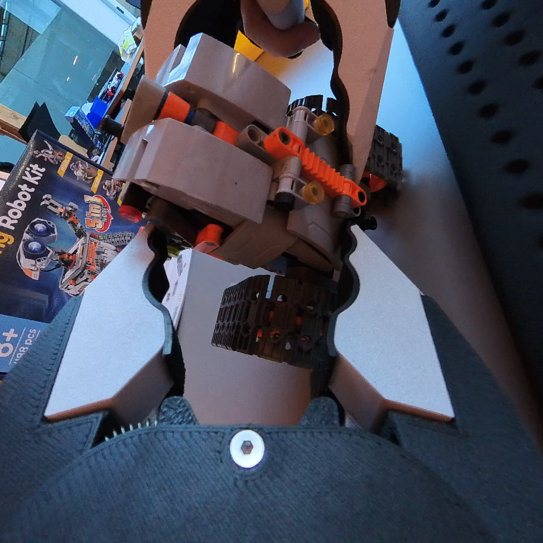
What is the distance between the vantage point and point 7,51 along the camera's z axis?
12.074ft

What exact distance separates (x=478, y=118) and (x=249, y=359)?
23.6cm

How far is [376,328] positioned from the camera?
0.08 m

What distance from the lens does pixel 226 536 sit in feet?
0.14

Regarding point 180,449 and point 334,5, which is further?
point 334,5

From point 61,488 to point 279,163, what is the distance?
0.337ft

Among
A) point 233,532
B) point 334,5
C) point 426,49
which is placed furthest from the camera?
point 426,49

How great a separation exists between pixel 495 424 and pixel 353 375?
27mm

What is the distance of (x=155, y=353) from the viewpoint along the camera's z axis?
0.07 m

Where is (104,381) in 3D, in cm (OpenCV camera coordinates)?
(-3.8, 2.5, 6.5)

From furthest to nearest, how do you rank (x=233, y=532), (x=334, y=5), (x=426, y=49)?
(x=426, y=49) → (x=334, y=5) → (x=233, y=532)

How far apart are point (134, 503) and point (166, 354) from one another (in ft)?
0.10

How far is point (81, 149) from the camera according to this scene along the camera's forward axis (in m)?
1.98

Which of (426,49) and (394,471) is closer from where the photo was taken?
(394,471)

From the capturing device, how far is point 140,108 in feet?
0.30

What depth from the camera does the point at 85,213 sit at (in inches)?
16.12

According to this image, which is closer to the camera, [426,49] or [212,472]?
[212,472]

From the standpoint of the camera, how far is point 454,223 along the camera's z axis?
17.8 centimetres

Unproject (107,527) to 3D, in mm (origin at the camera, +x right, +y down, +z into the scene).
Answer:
(-24, 37, 44)

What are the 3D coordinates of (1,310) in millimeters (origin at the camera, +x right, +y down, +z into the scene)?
(-310, 44, 316)

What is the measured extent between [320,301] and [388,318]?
0.06 meters

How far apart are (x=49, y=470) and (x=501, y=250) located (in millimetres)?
181

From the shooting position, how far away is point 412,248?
0.627 feet
